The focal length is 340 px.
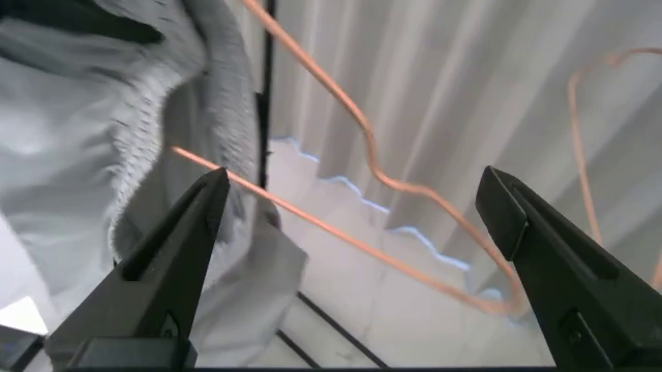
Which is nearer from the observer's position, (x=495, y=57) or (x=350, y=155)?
(x=495, y=57)

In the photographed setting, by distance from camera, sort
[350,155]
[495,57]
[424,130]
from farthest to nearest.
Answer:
1. [350,155]
2. [424,130]
3. [495,57]

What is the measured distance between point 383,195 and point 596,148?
0.795 metres

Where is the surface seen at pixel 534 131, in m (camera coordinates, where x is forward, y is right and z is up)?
(0.971, 0.606, 0.163)

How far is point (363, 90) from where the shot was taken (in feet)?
4.369

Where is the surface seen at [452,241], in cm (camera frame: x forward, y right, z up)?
(134.2, 50.2, -21.7)

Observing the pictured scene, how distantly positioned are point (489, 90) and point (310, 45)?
730 mm

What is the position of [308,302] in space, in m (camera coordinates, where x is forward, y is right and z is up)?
(1.174, -0.065, -0.403)

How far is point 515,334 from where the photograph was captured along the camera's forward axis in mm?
1221

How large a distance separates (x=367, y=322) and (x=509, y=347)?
0.520m

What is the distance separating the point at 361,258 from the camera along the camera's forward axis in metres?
1.348

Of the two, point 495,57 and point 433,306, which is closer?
point 495,57

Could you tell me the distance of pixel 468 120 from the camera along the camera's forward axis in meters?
1.102

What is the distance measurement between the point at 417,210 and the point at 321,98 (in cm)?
63.8

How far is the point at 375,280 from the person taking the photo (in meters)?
1.289

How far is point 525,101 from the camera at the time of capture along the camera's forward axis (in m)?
0.954

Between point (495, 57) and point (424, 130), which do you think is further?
point (424, 130)

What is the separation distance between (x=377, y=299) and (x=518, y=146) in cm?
70.8

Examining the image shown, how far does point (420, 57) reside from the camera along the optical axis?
1.114m

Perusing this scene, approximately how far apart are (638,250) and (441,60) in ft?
2.570

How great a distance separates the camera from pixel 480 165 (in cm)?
112.4

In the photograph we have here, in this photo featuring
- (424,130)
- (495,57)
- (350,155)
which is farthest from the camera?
(350,155)

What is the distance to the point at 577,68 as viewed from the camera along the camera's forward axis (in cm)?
84.3
